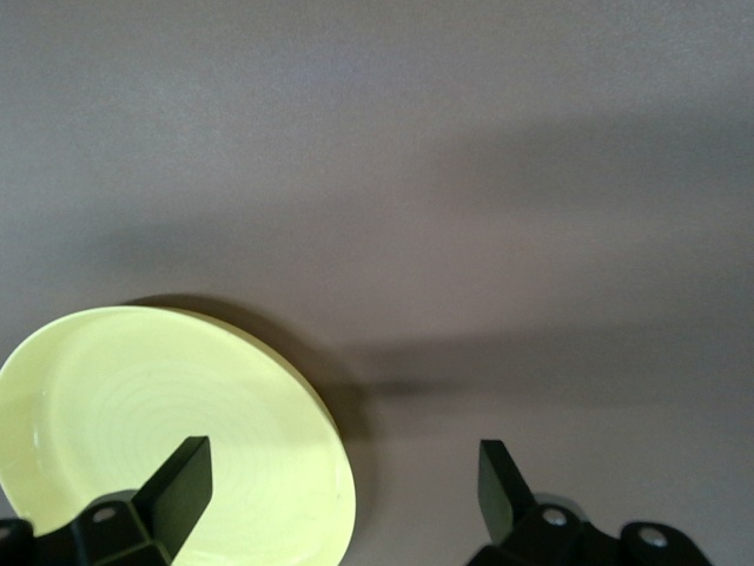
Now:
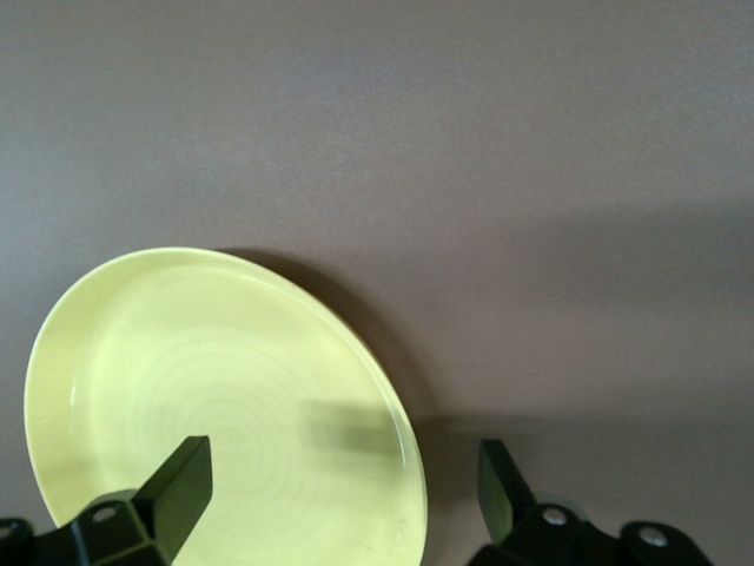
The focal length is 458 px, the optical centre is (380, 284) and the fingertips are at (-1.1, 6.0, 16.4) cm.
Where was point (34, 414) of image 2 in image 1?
[2, 461]
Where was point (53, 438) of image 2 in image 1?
[23, 475]
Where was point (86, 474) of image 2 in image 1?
[61, 497]
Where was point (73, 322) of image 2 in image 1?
[22, 380]
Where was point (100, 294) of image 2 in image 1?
[45, 353]
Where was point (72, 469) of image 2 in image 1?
[47, 496]
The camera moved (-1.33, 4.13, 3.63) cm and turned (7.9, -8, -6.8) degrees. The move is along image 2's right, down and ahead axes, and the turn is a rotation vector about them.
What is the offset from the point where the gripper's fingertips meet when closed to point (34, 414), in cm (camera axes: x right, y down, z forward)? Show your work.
Match in image 1: (2, 461)
Lens distortion: small
With the camera's turn undone = (2, 461) rotated by (-7.9, 8, 6.8) degrees = (62, 474)
Parallax in y = 474 - 414 = 60 px
Pixels from centre = 474 - 284 = 190 px
Depth = (focal length · move down - pixels from centre · move ahead) / parallax = (458 · 4.13 - 190 · 3.63) / 60 = (1891.54 - 689.7) / 60 = 1201.84 / 60 = 20.0 cm
Right of the camera ≈ -15.3 cm
Down from the camera ≈ 5.7 cm
Offset = (right, down, depth) - fingertips = (-15.3, 5.7, 20.0) - (-1.1, 6.0, 16.4) = (-14.2, -0.3, 3.6) cm
If I closed now, would that point be between the fingertips? no
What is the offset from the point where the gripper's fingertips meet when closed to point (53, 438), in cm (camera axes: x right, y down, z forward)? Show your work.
Match in image 1: (23, 475)
Lens distortion: small
With the camera's turn undone = (23, 475) rotated by (-7.9, 8, 6.8) degrees = (77, 491)
Parallax in y = 491 - 438 = 53 px
Pixels from centre = 491 - 284 = 207 px
Depth = (focal length · move down - pixels from centre · move ahead) / parallax = (458 · 4.13 - 207 · 3.63) / 53 = (1891.54 - 751.41) / 53 = 1140.13 / 53 = 21.5 cm
Right of the camera ≈ -15.5 cm
Down from the camera ≈ 7.3 cm
Offset = (right, down, depth) - fingertips = (-15.5, 7.3, 21.5) - (-1.1, 6.0, 16.4) = (-14.4, 1.3, 5.1) cm
If I closed now, would that point be between the fingertips? no
